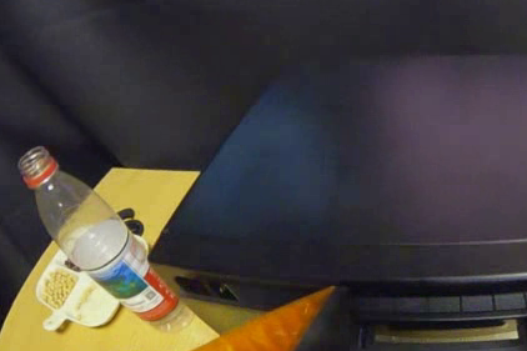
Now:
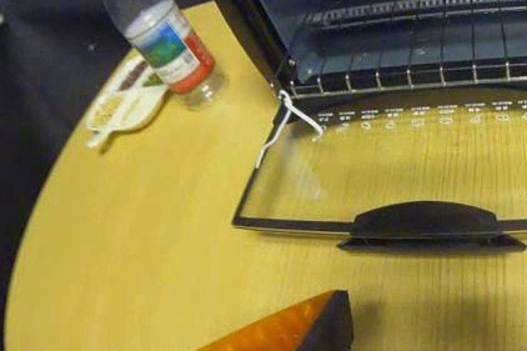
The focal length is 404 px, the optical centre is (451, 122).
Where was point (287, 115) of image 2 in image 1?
out of view
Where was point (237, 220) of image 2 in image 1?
out of view
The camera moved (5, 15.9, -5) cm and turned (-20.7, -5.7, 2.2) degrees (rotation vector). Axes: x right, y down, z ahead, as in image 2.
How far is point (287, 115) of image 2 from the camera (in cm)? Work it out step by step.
Same point in image 1: out of view, so can't triangulate
Depth by eye: about 33.2 cm
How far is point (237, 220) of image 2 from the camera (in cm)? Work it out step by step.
Same point in image 1: out of view, so can't triangulate
Depth by eye: about 26.6 cm
